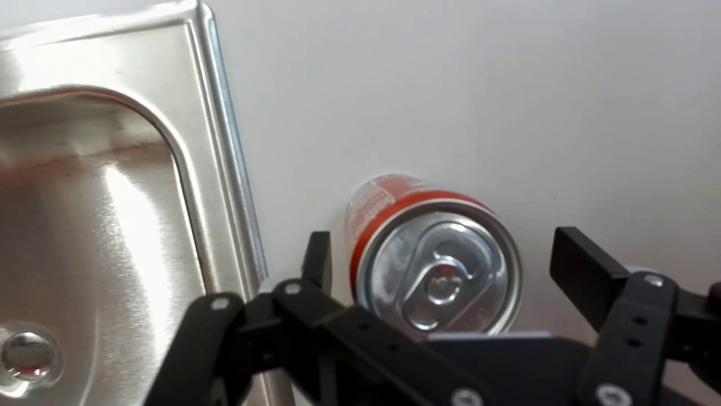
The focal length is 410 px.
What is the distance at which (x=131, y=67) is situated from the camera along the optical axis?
0.683 ft

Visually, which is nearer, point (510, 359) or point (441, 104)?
point (510, 359)

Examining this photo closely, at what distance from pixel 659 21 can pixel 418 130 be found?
0.480ft

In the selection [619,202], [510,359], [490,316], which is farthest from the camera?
[619,202]

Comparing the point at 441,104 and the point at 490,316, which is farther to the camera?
the point at 441,104

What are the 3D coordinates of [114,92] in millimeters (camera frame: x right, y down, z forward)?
(-127, -57, 209)

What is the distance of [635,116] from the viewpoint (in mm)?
237

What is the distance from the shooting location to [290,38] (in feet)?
0.716

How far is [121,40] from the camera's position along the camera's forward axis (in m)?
0.206

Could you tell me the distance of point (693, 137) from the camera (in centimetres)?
24.1

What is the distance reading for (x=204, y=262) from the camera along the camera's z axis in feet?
0.750

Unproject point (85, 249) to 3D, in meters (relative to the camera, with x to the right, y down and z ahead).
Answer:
(-0.155, 0.025, 0.231)

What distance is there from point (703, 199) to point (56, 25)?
1.212ft

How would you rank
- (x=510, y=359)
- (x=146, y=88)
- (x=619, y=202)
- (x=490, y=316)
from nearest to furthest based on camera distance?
(x=510, y=359)
(x=490, y=316)
(x=146, y=88)
(x=619, y=202)

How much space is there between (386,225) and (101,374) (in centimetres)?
21.0

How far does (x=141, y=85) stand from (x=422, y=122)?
148 millimetres

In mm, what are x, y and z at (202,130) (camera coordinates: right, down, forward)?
(-85, -39, 216)

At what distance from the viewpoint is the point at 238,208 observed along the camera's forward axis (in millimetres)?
224

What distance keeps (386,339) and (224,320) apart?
41mm

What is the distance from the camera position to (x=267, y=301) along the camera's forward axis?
11.6cm

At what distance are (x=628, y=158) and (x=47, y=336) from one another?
1.151 ft

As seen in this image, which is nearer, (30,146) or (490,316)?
(490,316)

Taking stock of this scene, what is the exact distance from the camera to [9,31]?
206 millimetres
